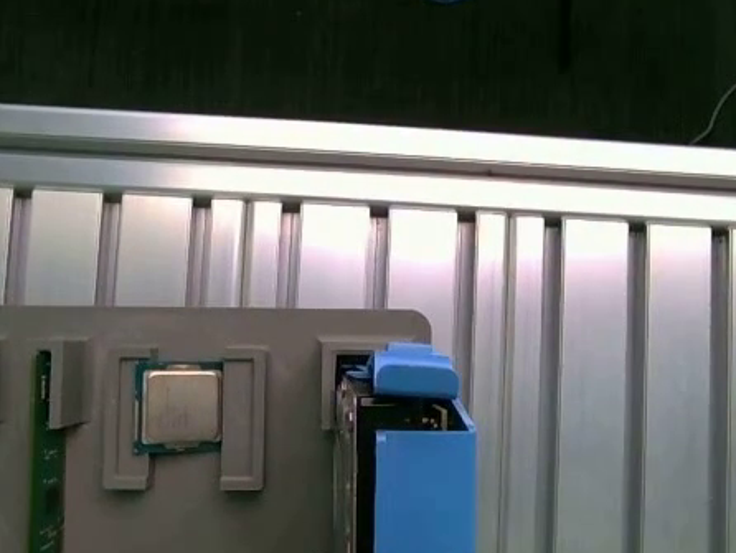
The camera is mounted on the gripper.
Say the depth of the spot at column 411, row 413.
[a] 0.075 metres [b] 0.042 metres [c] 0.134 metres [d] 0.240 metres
[c]
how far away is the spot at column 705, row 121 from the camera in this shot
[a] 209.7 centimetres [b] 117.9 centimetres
[b]
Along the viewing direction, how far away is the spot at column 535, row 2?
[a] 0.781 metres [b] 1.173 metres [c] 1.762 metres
[b]
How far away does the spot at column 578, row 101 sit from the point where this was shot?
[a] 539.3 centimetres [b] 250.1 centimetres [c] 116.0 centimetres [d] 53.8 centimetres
[c]
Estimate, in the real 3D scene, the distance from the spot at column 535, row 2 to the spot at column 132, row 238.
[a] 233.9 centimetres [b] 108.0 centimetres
[b]
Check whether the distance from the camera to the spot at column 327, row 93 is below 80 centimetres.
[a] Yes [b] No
[b]
